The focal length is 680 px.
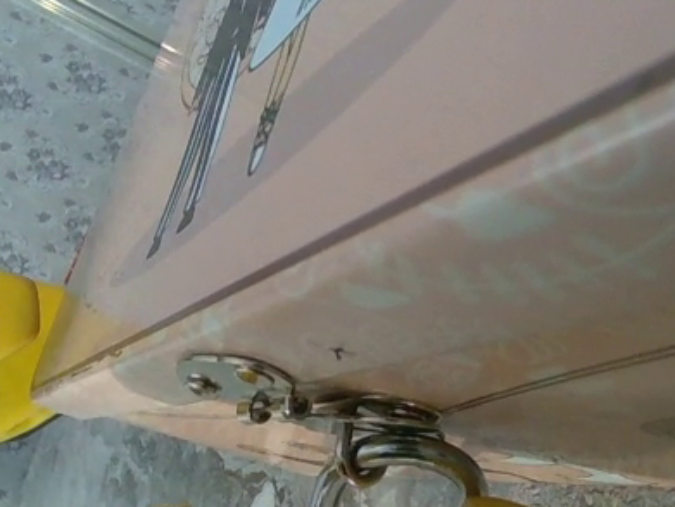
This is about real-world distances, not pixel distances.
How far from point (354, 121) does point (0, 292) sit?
117 millimetres

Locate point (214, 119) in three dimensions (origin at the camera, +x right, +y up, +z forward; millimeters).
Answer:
(-20, 22, 111)

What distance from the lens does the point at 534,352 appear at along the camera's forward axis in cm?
6.3

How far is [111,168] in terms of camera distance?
78.7 cm

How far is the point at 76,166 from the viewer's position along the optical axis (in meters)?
0.768

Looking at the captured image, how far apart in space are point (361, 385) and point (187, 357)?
22 mm

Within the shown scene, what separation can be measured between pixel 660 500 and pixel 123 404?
9.8 cm

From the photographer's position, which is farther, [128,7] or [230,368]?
[128,7]

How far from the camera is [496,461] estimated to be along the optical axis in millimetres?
116

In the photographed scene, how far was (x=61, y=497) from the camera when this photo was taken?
480mm

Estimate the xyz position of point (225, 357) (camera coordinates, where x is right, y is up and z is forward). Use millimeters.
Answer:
(-13, -12, 80)

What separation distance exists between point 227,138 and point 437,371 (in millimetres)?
48

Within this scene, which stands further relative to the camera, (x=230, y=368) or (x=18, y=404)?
(x=18, y=404)

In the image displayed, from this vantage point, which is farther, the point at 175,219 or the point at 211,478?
the point at 211,478

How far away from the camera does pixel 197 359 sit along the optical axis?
3.24 inches

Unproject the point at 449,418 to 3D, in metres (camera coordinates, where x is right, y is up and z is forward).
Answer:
(0.015, -0.023, 0.092)

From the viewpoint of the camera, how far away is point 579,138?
0.123 ft

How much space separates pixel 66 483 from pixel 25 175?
1.274 feet

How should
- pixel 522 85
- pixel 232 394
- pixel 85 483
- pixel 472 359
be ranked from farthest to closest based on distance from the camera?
pixel 85 483 → pixel 232 394 → pixel 472 359 → pixel 522 85

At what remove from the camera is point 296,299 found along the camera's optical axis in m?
0.062

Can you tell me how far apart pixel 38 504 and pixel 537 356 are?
58.5cm

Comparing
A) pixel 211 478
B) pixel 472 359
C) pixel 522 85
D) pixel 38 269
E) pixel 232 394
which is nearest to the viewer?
pixel 522 85

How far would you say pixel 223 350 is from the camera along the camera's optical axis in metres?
0.079
